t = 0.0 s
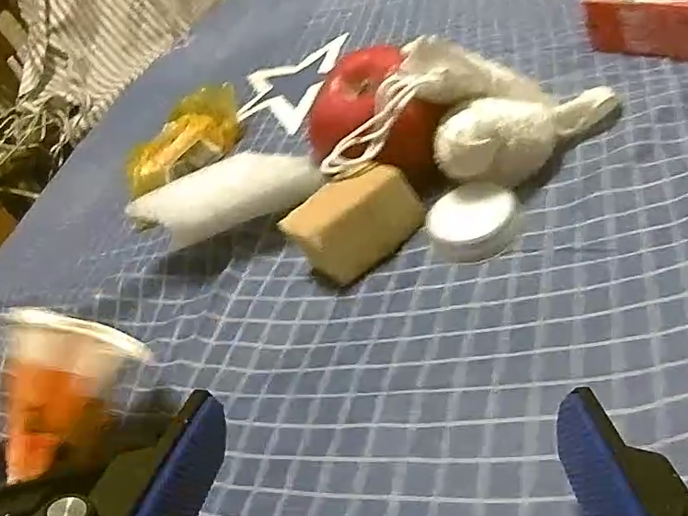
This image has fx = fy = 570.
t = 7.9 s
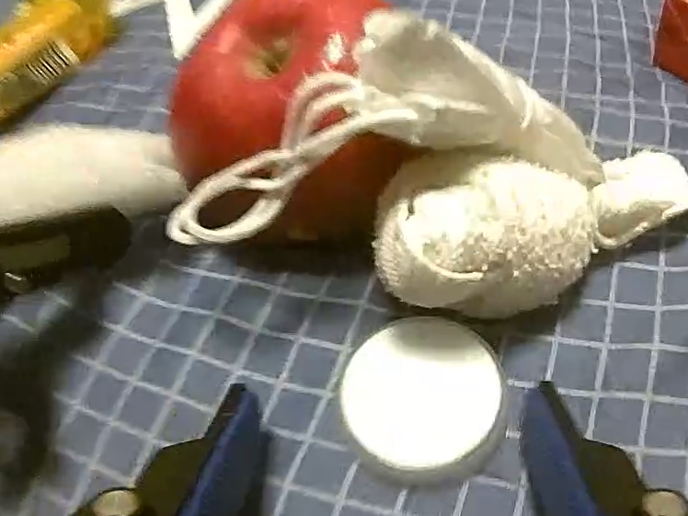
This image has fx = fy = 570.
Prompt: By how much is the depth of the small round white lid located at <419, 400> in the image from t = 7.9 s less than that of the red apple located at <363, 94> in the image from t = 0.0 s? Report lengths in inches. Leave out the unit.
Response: 4.9

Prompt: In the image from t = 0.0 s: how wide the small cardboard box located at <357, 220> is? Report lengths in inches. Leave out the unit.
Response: 2.0

